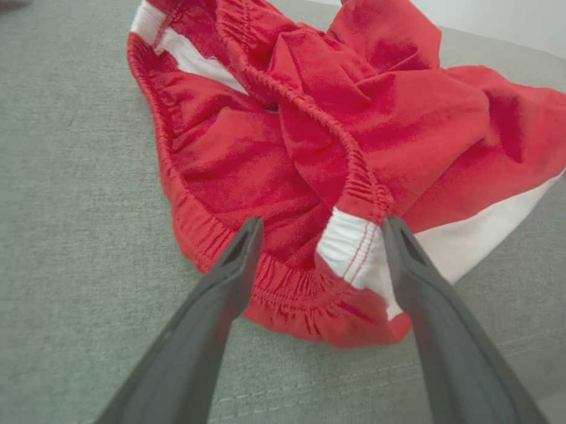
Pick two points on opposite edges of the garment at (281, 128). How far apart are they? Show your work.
True span ≈ 23.5 cm
Endpoints: (129, 34), (486, 254)
Apparent span = √((486 - 129)² + (254 - 34)²) = 419 px
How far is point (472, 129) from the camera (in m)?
0.169
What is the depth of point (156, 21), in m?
0.157
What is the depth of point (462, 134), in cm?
16.7
